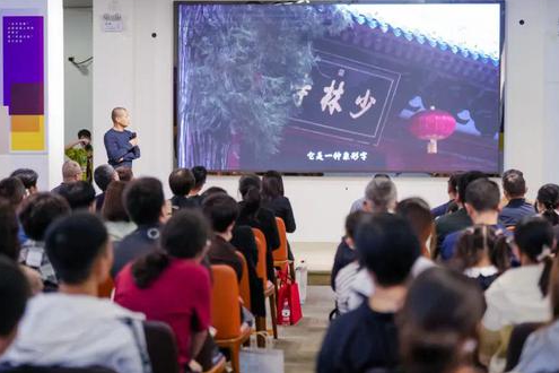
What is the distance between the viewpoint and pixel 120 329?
8.06 ft

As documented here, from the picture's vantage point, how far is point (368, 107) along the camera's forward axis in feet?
34.6

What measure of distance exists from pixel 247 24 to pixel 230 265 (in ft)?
21.1

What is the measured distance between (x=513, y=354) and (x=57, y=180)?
23.2 ft

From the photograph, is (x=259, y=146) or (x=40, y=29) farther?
(x=259, y=146)

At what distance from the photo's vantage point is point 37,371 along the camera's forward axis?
7.52 ft

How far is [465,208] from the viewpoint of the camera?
4.96 meters

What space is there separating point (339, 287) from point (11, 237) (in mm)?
1321

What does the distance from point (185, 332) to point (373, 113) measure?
750cm

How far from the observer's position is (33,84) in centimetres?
895

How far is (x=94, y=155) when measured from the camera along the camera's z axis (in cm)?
1104

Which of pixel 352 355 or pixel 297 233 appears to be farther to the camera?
pixel 297 233

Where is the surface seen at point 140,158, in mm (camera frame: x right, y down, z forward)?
(-1644, -328, 10991)

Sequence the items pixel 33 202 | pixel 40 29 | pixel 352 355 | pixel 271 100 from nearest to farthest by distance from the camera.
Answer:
pixel 352 355 → pixel 33 202 → pixel 40 29 → pixel 271 100

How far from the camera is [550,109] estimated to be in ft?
34.5

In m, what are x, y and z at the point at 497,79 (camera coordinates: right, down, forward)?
(2.48, -1.21, 10.38)

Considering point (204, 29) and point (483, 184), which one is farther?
point (204, 29)

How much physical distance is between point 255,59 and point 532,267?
762cm

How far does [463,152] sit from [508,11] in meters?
1.69

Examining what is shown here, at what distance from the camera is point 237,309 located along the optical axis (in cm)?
422

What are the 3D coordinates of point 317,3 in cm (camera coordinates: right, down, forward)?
(44, -209, 1055)

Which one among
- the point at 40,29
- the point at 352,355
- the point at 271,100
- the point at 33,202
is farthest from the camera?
the point at 271,100

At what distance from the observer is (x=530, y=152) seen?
10572 millimetres
